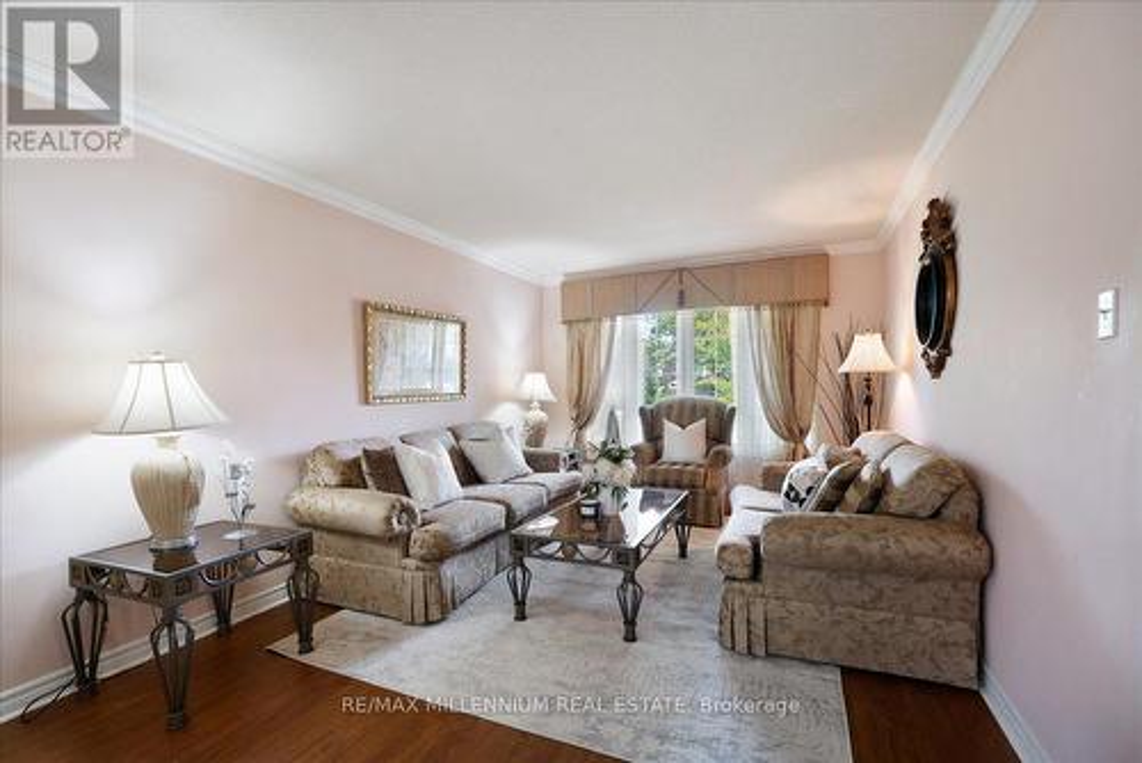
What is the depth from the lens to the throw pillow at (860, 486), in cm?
240.6
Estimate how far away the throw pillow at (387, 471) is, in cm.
315.8
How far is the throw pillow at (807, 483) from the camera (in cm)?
297.9
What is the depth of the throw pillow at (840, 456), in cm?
339.1
